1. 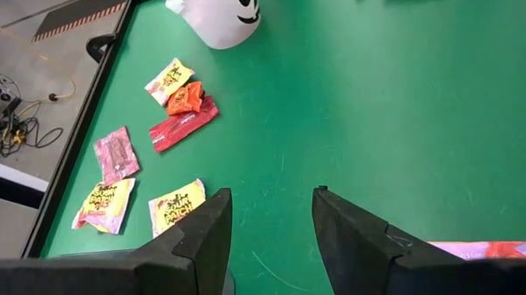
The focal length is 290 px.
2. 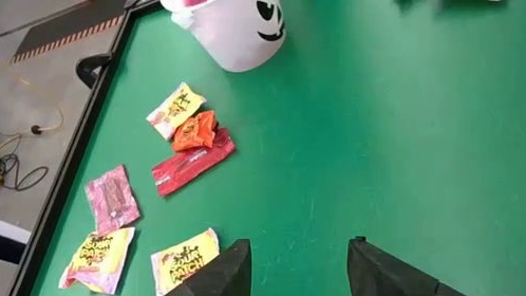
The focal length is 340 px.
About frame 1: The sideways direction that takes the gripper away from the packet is right.
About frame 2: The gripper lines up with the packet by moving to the left.
